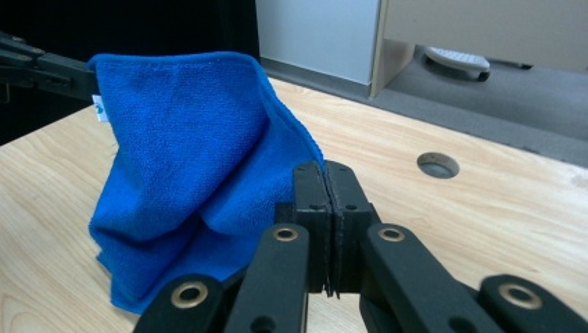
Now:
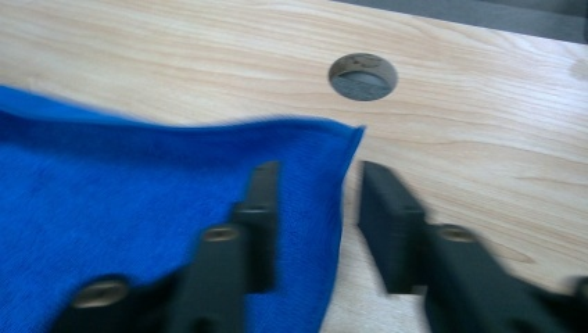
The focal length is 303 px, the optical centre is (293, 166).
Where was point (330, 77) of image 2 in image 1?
[417, 163]
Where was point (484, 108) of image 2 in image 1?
[513, 193]
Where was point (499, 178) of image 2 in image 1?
[520, 229]
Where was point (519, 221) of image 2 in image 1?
[530, 252]
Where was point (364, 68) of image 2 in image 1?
[437, 161]
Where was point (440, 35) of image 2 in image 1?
[487, 149]
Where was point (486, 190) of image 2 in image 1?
[511, 234]
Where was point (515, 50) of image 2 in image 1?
[535, 164]
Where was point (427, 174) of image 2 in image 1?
[476, 220]
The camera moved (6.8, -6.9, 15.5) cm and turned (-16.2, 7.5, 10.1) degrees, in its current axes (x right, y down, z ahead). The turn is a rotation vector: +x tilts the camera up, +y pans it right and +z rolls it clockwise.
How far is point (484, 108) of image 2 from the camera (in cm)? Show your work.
Same point in image 1: (513, 193)
Lens distortion: small
With the camera's turn undone = (513, 193) rotated by (16.2, -7.5, -10.1) degrees = (457, 74)
Disparity in y = 74 − 108 = -34 px
Pixels from centre = 74 − 166 = -92 px
Depth = (focal length × move down − pixels from centre × move ahead) ÷ disparity = (303 × (-6.9) − (-92) × 15.5) ÷ (-34) = (-2090.7 − (-1426)) ÷ (-34) = -664.7 ÷ (-34) = 19.6 cm
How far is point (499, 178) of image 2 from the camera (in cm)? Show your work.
Same point in image 1: (520, 229)
Lens distortion: small
With the camera's turn undone = (520, 229) rotated by (16.2, -7.5, -10.1) degrees = (463, 107)
Disparity in y = 107 − 178 = -71 px
Pixels from centre = 107 − 166 = -59 px
Depth = (focal length × move down − pixels from centre × move ahead) ÷ disparity = (303 × (-6.9) − (-59) × 15.5) ÷ (-71) = (-2090.7 − (-914.5)) ÷ (-71) = -1176.2 ÷ (-71) = 16.6 cm
